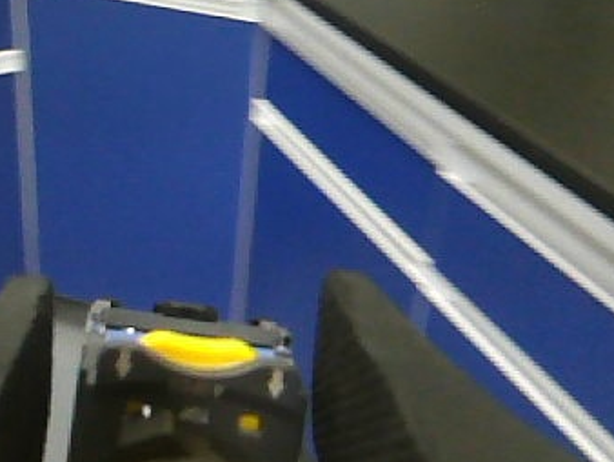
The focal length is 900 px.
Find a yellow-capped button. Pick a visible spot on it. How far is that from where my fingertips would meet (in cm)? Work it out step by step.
Where the fingertips would meet: at (184, 342), depth ≈ 12.0 cm
Yellow-capped button: at (195, 351), depth ≈ 10.4 cm
Forward = object depth - fingertip depth = 10.4 - 12.0 = -1.6 cm
Right of the fingertips ≈ 0.1 cm
Down from the fingertips ≈ -0.3 cm
Total distance = √(forward² + right² + down²) = √((-1.6)² + 0.1² + (-0.3)²) = 1.6 cm
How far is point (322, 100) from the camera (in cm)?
107.4
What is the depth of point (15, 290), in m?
0.113
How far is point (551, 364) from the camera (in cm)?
78.4
